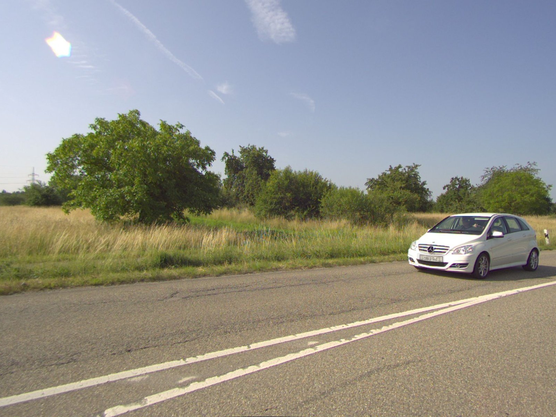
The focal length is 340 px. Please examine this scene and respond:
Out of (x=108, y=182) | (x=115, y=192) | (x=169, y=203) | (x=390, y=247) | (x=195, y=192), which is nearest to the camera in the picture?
(x=390, y=247)

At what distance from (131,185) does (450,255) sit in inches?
623

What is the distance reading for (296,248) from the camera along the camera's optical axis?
12.0 metres

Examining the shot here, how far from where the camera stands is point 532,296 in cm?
638

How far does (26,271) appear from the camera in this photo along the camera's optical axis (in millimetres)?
7689

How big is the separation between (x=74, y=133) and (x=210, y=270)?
1984cm

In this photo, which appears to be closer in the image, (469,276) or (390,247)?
(469,276)

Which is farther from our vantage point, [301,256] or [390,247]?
[390,247]

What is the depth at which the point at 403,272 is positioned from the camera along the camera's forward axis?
866cm

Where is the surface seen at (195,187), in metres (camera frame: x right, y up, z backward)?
(-5.57, 1.33, -22.96)

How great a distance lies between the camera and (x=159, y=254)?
29.9 feet

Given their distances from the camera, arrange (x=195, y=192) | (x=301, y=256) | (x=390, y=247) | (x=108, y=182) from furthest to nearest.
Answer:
(x=195, y=192) → (x=108, y=182) → (x=390, y=247) → (x=301, y=256)

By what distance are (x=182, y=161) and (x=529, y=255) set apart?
16.9 metres

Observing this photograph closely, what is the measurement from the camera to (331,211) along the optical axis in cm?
3328

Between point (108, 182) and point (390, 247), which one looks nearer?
point (390, 247)

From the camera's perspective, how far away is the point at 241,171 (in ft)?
174

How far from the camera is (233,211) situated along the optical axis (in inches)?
1685

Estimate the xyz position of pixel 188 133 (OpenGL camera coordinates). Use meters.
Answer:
(-5.83, 4.68, -21.99)

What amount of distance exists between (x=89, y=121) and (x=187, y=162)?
597 cm

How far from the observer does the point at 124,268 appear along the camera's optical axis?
8.77m

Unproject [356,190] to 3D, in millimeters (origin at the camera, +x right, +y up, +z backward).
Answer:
(7143, 1518, -31454)

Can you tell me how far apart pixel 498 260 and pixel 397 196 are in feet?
104

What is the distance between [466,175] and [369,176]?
34642 millimetres
